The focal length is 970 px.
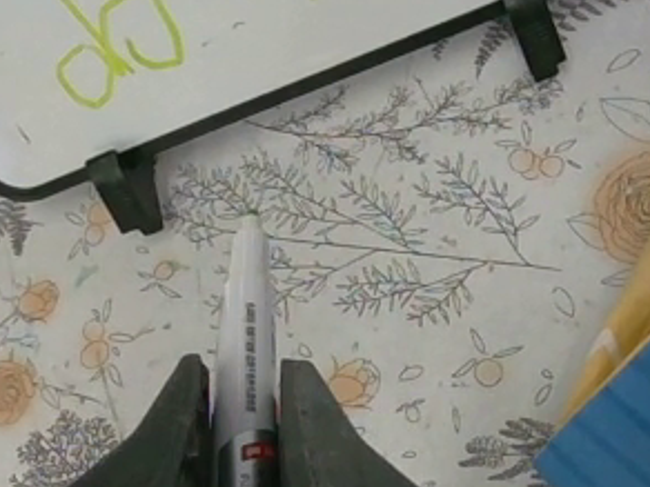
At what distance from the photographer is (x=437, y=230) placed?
343 mm

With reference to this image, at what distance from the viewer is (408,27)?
338 millimetres

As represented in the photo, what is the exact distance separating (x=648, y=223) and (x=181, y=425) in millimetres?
243

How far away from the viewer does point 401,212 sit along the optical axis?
1.151 feet

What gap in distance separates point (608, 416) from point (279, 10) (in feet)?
0.564

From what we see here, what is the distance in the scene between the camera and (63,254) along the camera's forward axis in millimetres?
392

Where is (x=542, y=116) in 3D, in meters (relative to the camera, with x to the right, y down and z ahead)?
(0.076, -0.045, 0.347)

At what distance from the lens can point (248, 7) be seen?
1.101ft

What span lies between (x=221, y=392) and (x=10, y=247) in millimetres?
288

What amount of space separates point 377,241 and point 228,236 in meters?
0.060

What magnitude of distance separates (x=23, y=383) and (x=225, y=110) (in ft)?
0.445

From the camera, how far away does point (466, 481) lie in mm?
308

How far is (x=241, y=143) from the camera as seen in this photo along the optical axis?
385mm

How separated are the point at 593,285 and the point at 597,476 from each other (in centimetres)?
6.7

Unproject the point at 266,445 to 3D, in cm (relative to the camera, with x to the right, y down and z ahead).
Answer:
(-0.8, 2.7, 12.5)

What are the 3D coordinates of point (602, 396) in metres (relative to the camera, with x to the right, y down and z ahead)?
(0.079, 0.044, 0.280)

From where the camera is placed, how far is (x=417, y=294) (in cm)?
33.7

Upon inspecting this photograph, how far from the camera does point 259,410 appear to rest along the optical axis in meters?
0.134

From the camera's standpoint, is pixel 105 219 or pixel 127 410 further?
pixel 105 219

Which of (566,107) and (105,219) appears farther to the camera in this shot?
(105,219)
